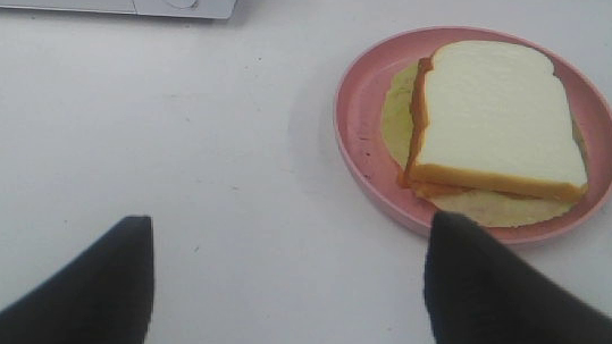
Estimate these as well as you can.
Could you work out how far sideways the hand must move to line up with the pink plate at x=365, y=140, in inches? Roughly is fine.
Right by 3 in
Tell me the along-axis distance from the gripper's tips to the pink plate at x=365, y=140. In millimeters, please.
309 mm
